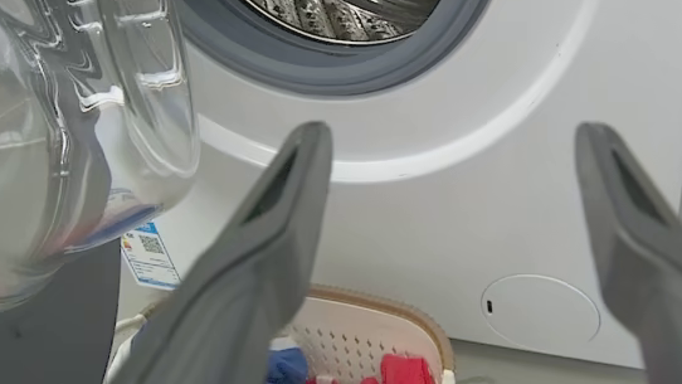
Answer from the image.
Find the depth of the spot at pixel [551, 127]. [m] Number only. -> 0.456
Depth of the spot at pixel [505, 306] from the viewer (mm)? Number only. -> 606
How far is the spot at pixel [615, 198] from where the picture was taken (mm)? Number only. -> 84
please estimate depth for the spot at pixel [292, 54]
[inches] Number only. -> 22.0
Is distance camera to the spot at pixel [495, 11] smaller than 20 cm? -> No.
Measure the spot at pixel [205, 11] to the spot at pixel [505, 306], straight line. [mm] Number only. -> 393
